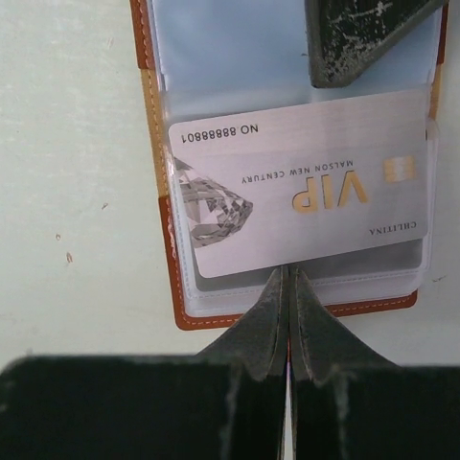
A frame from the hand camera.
If a spotlight crossed the photo starting at the right edge, would it light the card holder at (366,280) before or after lighting the centre?
A: after
B: before
-> B
If you guide a person facing the camera toward the card holder at (366,280) by clock directions, with 12 straight ahead, is it closer to 3 o'clock or 9 o'clock?
A: 3 o'clock
B: 9 o'clock
-> B
